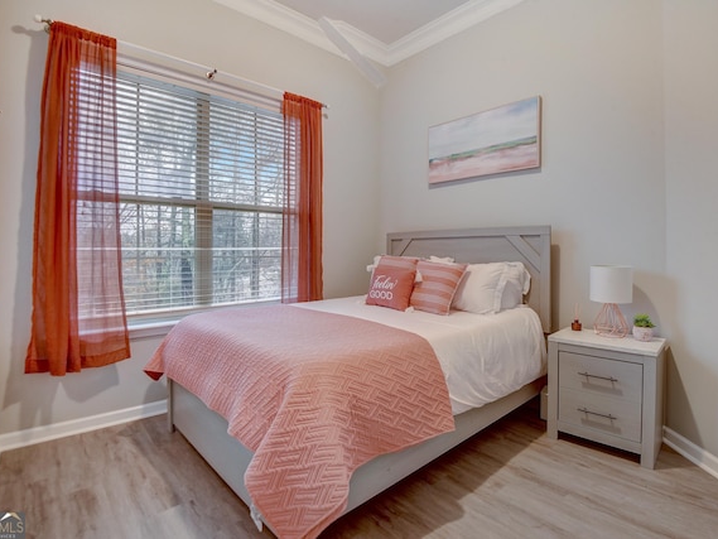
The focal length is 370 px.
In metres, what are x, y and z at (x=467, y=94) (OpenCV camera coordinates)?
(0.92, -1.49, 3.16)

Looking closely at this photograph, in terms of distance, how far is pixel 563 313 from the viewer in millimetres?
2645

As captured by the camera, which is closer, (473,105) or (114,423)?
(114,423)

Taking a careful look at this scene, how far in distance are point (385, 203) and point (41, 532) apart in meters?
3.39

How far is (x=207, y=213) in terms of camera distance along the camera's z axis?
2.78 metres

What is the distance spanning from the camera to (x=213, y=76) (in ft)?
8.85

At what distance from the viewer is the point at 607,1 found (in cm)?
241

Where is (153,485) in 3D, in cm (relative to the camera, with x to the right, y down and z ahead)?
(-97, 101, 170)

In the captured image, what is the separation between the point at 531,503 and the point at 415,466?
534 millimetres

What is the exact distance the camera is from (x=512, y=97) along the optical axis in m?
2.89

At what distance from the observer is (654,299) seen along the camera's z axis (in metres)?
2.24

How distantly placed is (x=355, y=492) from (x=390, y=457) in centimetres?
20

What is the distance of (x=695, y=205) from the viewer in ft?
6.52

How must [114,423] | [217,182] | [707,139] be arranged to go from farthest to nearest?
[217,182] > [114,423] > [707,139]

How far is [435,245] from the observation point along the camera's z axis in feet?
10.8

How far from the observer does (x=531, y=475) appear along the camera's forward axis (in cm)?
185

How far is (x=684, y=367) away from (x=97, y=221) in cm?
349

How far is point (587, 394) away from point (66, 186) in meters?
3.19

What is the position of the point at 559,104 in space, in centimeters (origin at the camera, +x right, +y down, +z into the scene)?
(142, -117, 265)

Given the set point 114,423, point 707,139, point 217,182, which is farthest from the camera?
point 217,182

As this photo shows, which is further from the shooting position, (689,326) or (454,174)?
(454,174)

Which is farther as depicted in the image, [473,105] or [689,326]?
[473,105]

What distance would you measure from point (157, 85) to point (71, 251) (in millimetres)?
1269
